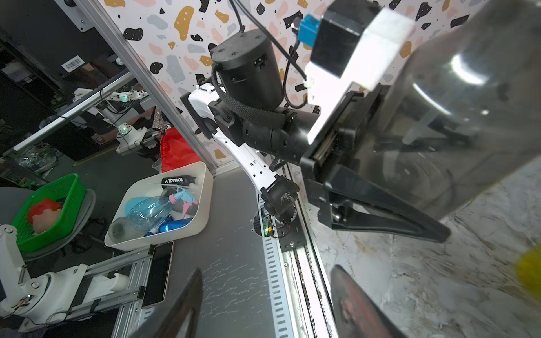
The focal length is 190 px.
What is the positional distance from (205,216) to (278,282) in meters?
0.300

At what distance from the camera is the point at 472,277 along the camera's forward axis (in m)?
0.366

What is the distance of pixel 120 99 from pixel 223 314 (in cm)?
68.9

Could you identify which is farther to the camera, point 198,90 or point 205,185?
point 205,185

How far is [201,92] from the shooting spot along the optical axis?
0.326 m

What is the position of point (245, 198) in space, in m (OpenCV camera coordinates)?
(-0.073, 0.098, 0.651)

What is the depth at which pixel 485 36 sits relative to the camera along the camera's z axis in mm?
69

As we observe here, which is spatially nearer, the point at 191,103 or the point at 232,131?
the point at 232,131

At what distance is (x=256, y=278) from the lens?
48.7 centimetres

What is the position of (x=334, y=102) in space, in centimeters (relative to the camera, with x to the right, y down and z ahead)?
(4.6, -4.2, 12.9)

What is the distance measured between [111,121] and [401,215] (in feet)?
2.746

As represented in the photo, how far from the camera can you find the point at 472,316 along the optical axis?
1.104 feet

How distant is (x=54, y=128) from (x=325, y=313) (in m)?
0.852

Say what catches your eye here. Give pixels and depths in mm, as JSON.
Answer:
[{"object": "green basket", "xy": [44, 213], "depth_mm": 862}]

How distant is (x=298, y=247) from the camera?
0.497 meters

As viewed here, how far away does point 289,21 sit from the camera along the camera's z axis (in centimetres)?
52.6

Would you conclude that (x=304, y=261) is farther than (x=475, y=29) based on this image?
Yes

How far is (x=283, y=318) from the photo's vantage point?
420 millimetres
